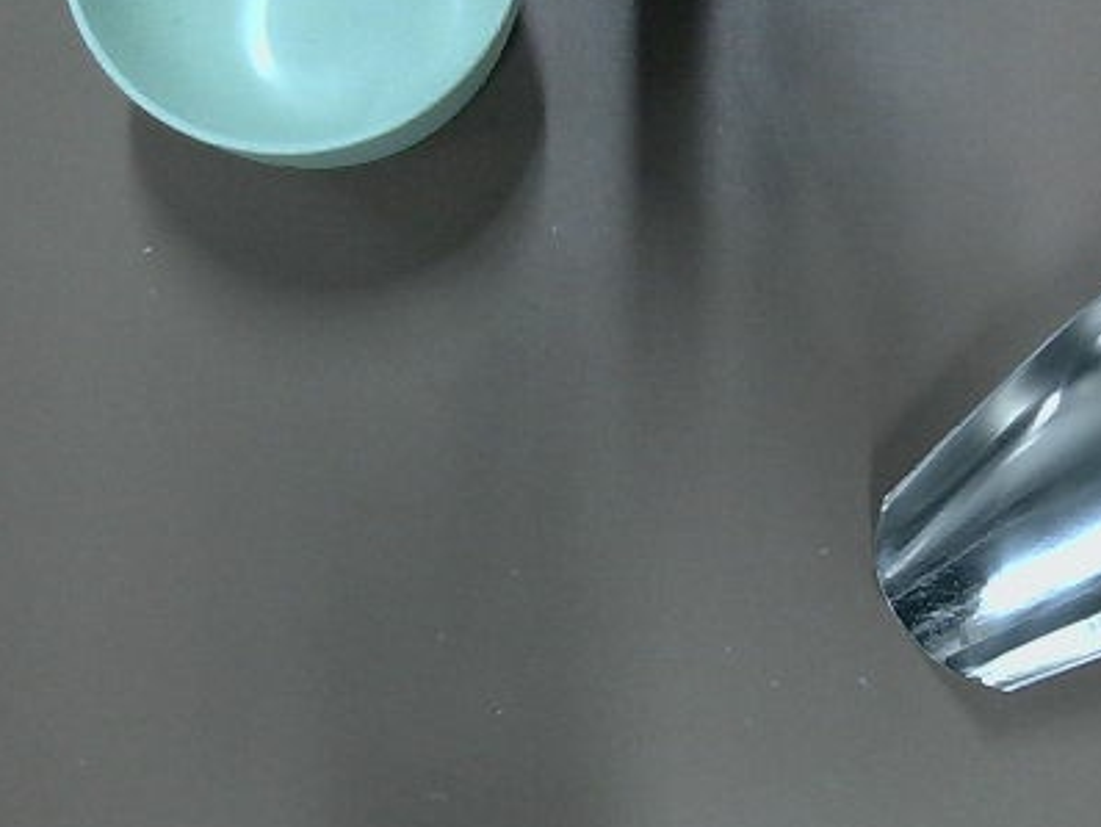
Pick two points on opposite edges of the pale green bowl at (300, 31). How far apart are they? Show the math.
Real size ≈ 12.0 cm
Edges: (81, 30), (507, 30)
Size in the image = 507 - 81 = 426 px
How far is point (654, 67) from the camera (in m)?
0.414
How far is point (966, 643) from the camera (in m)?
0.386
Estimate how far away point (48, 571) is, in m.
0.404
